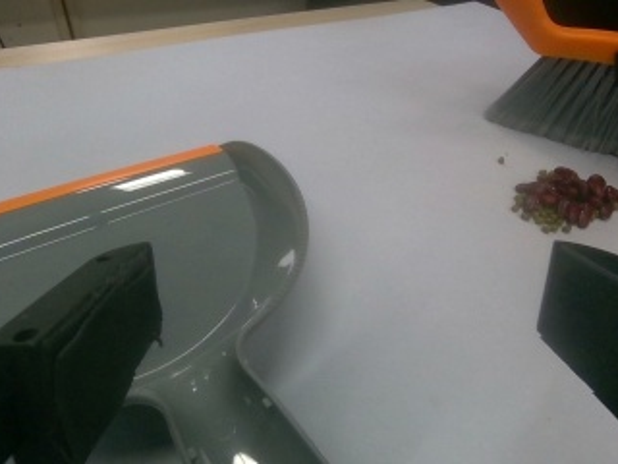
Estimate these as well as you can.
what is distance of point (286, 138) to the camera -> 280mm
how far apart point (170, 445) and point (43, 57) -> 385mm
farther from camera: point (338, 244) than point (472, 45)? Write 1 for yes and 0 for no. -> 0
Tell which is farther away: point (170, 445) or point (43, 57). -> point (43, 57)
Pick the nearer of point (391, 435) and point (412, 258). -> point (391, 435)
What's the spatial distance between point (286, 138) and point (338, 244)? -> 101mm
